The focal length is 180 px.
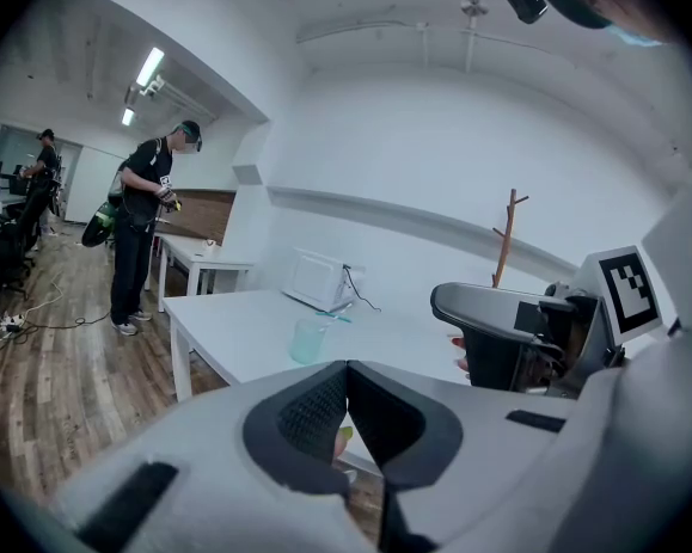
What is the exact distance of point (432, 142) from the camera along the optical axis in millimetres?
1056

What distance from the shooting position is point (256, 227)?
1.62 metres

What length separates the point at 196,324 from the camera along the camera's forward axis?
1.301ft

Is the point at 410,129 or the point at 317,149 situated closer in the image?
the point at 410,129

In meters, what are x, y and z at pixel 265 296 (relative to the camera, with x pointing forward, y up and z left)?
(0.804, -0.097, 0.376)

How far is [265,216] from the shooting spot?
167.0 cm

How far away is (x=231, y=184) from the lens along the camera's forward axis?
1842 mm

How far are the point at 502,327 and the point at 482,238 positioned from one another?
4.332 feet

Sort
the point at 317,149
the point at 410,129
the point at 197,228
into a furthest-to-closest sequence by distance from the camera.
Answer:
1. the point at 197,228
2. the point at 317,149
3. the point at 410,129

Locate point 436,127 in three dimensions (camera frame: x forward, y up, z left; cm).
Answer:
(103.6, 112.3, -68.7)

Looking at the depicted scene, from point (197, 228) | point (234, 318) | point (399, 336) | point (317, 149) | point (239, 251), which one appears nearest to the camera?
point (234, 318)

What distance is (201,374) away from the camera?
954 millimetres

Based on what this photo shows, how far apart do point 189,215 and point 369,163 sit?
9.880 ft

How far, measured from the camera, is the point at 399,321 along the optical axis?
1.10 m

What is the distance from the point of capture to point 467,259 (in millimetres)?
1104

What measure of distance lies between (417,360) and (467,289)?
608 mm

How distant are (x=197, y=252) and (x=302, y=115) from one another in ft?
5.36

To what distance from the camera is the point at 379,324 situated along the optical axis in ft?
3.03

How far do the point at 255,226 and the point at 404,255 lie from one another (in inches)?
54.55

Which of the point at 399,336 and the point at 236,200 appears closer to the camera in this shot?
the point at 399,336

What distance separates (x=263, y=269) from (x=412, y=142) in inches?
67.47

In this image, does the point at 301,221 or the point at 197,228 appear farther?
the point at 197,228

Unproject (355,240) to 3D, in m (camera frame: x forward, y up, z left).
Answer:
(1.382, 0.280, -0.074)
